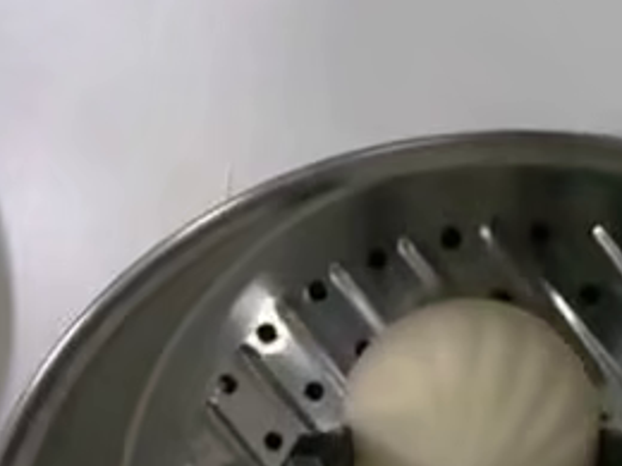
Which has the larger distance to the camera, pixel x=209, y=8 or pixel x=427, y=254?
Pixel x=209, y=8
From this vantage point, how far off is pixel x=214, y=156 (cm)? No need to be exact.
About 42 centimetres
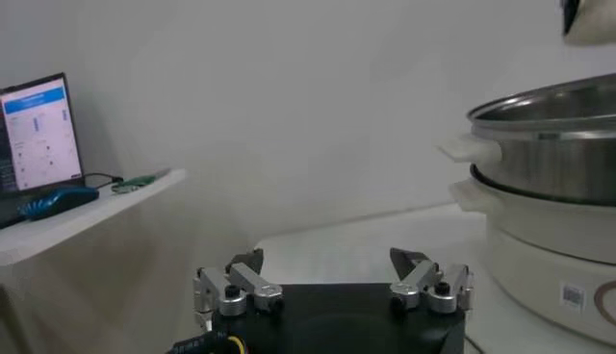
From this vantage point, how far off is pixel x=116, y=211 (cm)? No need to be exact.
About 45 centimetres
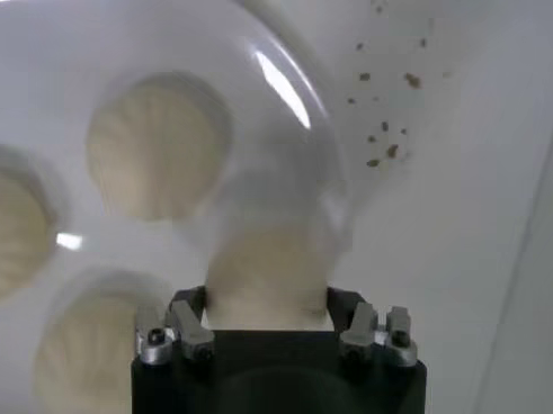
From this vantage point, how far off is pixel x=275, y=79 (cm)? No need to be exact.
About 24 centimetres
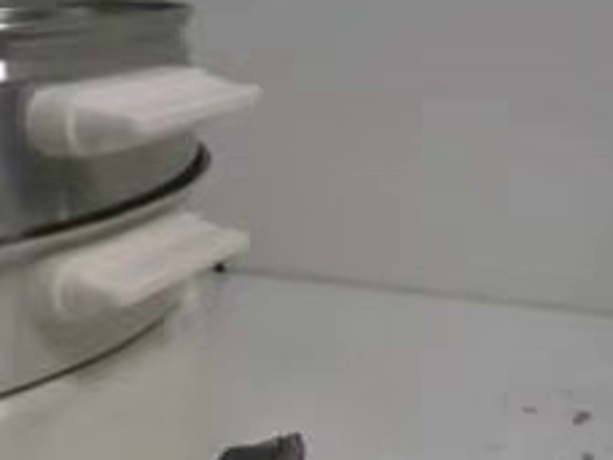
From this vantage point, how far off is pixel x=307, y=391 (cm)? No need to be exact.
About 53 centimetres
